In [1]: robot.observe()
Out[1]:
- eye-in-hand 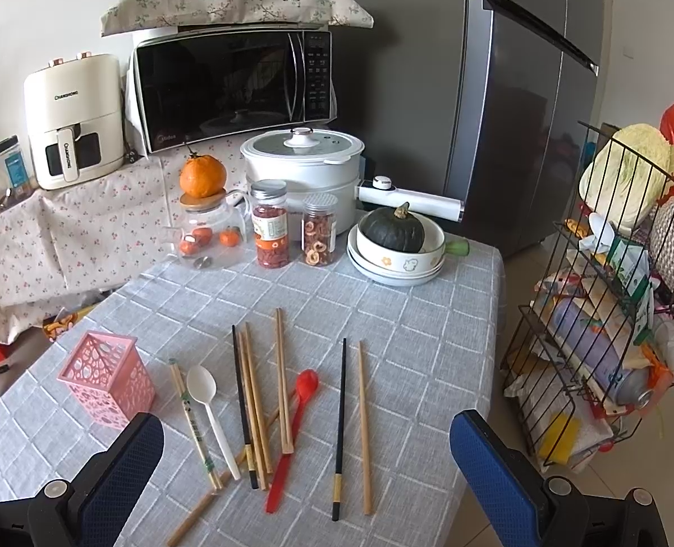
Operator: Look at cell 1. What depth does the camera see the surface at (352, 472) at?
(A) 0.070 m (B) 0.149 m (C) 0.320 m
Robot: (C)
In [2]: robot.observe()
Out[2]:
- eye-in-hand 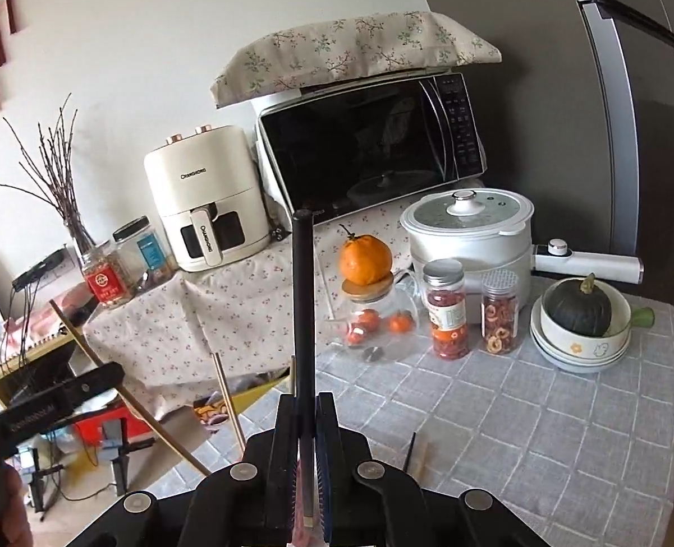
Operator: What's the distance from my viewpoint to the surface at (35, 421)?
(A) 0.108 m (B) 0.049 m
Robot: (A)
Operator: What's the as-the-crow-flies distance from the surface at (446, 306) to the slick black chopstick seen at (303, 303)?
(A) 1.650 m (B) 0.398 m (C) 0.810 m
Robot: (B)
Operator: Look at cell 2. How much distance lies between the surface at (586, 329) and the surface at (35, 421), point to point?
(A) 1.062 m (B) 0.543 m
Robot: (B)
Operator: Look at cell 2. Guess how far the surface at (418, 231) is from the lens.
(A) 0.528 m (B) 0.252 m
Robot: (A)
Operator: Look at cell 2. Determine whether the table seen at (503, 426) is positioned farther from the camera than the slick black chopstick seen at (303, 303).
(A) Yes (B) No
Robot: (A)
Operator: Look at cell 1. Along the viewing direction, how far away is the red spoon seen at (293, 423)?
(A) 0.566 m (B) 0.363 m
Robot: (B)
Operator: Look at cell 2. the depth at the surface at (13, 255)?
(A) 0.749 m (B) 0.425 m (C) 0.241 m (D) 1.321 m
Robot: (A)
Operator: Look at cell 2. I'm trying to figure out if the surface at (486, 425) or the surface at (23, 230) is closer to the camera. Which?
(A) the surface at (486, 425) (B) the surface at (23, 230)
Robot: (A)
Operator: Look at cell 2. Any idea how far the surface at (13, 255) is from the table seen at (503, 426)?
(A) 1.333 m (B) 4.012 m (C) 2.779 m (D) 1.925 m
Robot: (A)
